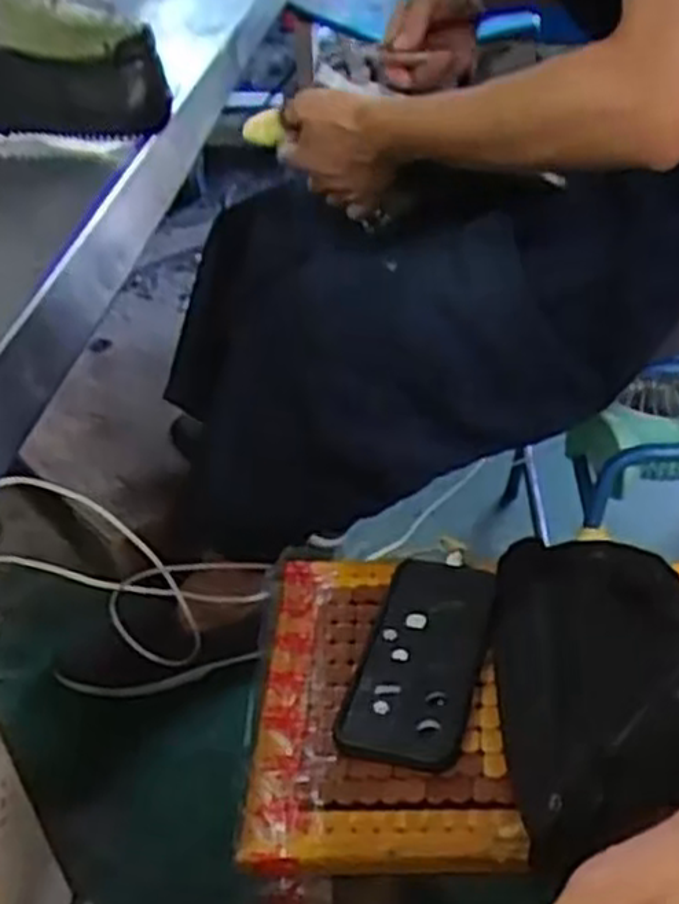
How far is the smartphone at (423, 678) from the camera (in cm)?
67.2
